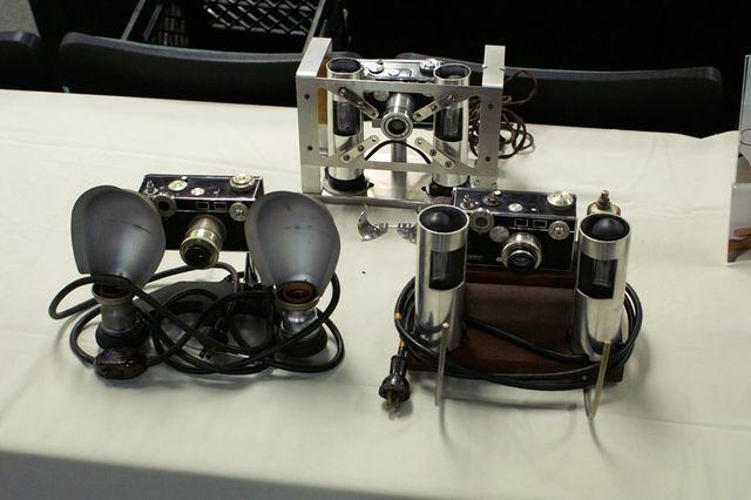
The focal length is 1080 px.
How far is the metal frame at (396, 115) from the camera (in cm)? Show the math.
Opposite edges: (298, 122), (500, 122)
Physical size ≈ 27.3 cm
Apparent size = 500 - 298 = 202 px
Depth = focal length · physical size / apparent size = 1080 · 27.3 / 202 = 146.0 cm
